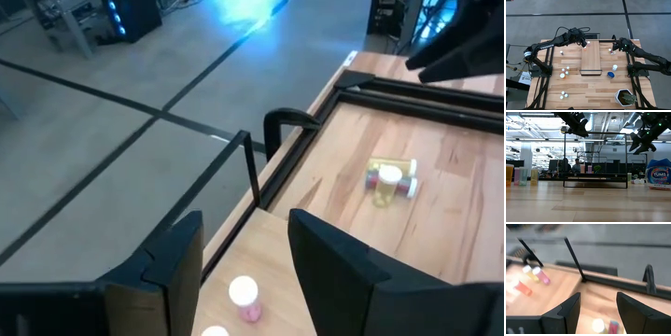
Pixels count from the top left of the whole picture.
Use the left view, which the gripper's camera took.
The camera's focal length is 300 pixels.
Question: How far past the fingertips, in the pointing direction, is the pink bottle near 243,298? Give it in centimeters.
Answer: 11.7 cm

